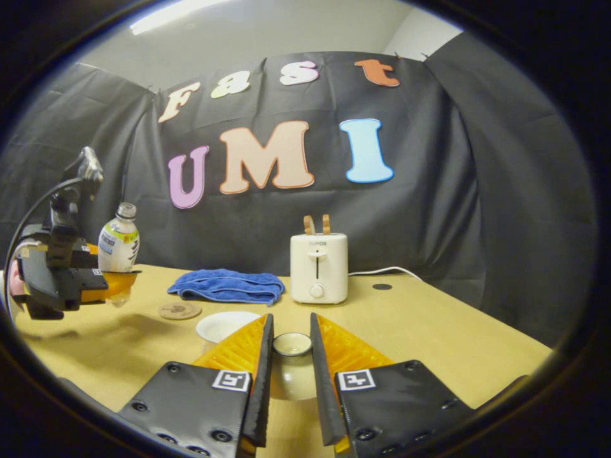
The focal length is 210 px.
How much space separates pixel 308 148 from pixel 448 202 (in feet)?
2.048

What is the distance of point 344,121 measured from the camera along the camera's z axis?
764 mm

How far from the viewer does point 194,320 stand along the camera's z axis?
0.332m

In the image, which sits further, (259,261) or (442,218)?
(259,261)

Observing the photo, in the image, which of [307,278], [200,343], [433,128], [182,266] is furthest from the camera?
[182,266]

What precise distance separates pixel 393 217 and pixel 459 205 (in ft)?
1.037

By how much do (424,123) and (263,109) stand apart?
29.29 inches

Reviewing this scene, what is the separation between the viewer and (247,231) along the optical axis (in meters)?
0.839

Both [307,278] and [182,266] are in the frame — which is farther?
[182,266]

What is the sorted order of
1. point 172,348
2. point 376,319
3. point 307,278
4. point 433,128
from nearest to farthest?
point 172,348 → point 376,319 → point 307,278 → point 433,128

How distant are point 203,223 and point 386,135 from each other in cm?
92.7

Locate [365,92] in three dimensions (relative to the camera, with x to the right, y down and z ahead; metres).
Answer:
(0.295, -0.740, 0.742)

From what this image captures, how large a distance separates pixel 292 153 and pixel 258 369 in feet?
2.767

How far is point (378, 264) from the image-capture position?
73.9cm

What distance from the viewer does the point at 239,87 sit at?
834 mm

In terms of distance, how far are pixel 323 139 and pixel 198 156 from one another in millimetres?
618

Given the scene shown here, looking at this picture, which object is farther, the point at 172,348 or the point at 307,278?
the point at 307,278

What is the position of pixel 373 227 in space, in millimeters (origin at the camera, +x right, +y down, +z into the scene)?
(254, -8, 734)

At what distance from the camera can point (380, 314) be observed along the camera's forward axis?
381 mm

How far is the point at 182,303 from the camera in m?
0.402

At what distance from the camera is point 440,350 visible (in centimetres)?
20.1

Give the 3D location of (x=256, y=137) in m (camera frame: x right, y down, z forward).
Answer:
(-0.212, -0.470, 0.813)

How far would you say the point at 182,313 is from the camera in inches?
13.66
